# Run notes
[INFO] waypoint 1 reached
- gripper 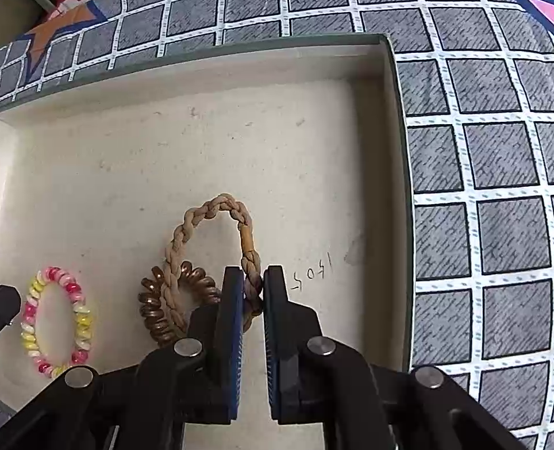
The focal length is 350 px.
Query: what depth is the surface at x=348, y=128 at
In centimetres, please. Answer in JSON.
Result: {"estimate_cm": 17}
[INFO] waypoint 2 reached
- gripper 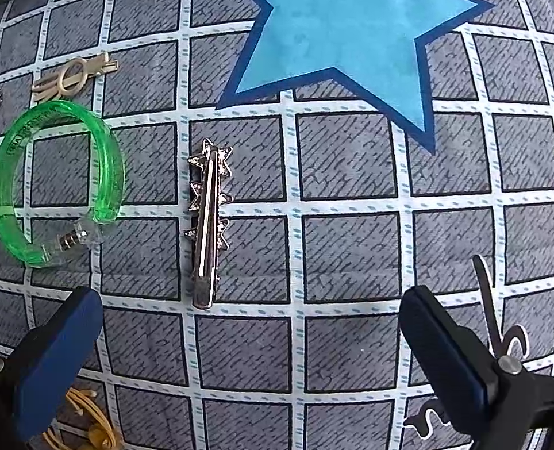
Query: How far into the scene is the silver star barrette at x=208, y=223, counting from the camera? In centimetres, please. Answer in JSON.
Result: {"estimate_cm": 13}
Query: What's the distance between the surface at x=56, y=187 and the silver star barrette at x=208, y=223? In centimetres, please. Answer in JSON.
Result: {"estimate_cm": 8}
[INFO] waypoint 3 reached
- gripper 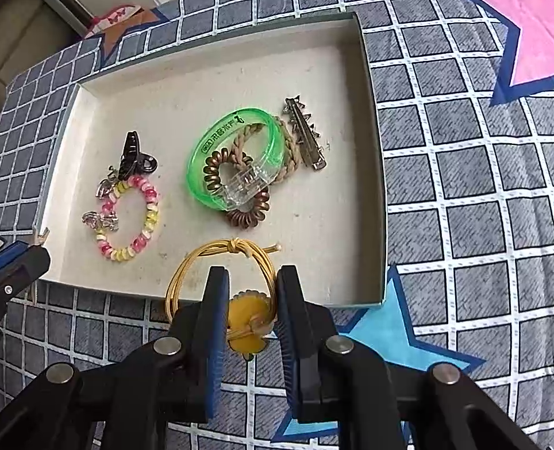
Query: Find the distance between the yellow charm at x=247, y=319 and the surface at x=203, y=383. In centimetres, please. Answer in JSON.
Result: {"estimate_cm": 5}
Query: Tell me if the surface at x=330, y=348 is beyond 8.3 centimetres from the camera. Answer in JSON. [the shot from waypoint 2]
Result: {"estimate": true}
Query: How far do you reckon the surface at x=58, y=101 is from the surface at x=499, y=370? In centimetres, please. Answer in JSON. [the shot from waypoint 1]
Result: {"estimate_cm": 30}
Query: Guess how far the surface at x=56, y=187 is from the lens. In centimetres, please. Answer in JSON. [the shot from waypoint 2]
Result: {"estimate_cm": 14}
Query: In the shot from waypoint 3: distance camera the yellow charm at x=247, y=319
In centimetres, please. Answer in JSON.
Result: {"estimate_cm": 12}
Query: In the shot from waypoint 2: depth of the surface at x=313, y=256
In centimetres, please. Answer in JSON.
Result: {"estimate_cm": 13}
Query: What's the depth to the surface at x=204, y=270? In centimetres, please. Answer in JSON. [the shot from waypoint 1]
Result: {"estimate_cm": 16}
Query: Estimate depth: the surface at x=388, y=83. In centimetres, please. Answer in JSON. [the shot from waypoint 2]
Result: {"estimate_cm": 13}
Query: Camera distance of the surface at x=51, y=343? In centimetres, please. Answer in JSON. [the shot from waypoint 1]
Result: {"estimate_cm": 18}
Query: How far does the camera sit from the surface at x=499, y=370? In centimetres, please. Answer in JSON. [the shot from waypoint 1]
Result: {"estimate_cm": 13}
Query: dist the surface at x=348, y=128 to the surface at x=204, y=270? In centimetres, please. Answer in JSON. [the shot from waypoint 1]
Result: {"estimate_cm": 10}
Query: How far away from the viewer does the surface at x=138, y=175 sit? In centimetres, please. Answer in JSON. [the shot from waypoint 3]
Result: {"estimate_cm": 28}
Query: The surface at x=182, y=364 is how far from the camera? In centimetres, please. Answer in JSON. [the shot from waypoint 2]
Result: {"estimate_cm": 14}
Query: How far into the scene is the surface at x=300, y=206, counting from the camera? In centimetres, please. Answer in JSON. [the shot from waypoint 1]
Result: {"estimate_cm": 16}
